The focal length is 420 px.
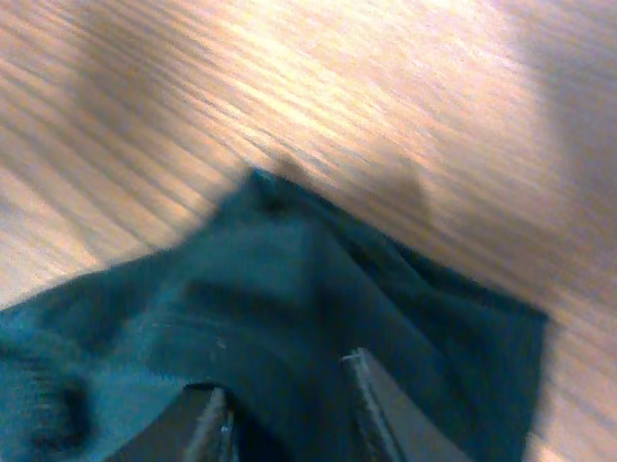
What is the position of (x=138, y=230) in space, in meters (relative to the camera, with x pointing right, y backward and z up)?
(-0.080, -0.192, 0.000)

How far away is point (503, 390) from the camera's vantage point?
0.506 feet

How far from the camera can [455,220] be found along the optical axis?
171 millimetres

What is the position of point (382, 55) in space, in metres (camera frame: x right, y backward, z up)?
(0.033, -0.186, 0.078)

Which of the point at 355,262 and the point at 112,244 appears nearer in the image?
the point at 355,262

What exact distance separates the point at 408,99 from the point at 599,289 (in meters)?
0.105

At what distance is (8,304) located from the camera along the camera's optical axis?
197 millimetres

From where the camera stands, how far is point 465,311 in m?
0.160

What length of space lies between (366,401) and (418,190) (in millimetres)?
117

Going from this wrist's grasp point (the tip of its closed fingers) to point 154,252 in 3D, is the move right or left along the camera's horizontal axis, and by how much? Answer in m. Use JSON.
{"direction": "left", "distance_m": 0.066}

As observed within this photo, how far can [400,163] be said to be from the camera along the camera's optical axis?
178mm

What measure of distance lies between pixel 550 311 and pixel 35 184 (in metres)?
0.240

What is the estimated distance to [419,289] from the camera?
164mm

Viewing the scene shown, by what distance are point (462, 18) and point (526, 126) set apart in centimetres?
5.6

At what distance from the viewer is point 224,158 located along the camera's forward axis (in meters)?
0.190

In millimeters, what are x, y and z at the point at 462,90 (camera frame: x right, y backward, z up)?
(65, -178, 60)

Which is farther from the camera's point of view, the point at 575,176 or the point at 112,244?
the point at 112,244

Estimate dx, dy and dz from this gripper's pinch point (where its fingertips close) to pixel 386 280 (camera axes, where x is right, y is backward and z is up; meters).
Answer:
(0.034, -0.071, 0.015)

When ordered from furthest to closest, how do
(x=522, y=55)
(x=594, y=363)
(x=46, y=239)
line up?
1. (x=46, y=239)
2. (x=522, y=55)
3. (x=594, y=363)

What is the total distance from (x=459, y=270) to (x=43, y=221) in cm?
19.5

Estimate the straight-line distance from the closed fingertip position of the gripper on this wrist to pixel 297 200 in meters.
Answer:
0.097

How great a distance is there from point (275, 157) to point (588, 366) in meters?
0.147

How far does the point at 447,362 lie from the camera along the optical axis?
15.8cm

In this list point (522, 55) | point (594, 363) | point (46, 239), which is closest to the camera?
point (594, 363)

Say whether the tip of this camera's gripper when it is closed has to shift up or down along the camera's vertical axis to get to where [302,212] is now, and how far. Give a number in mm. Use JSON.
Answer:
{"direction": "up", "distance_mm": 42}

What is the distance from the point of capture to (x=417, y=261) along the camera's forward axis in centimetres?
17.1

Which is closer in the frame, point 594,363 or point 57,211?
point 594,363
